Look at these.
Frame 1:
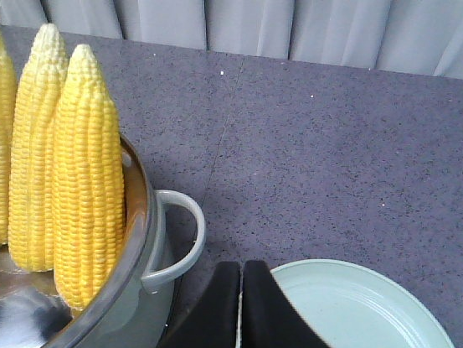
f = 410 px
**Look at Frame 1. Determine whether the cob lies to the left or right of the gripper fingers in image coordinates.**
Left.

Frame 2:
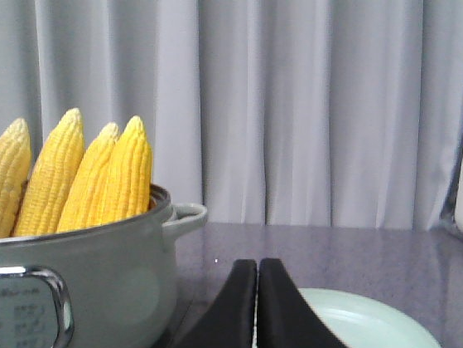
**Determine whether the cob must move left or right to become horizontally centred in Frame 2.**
Right.

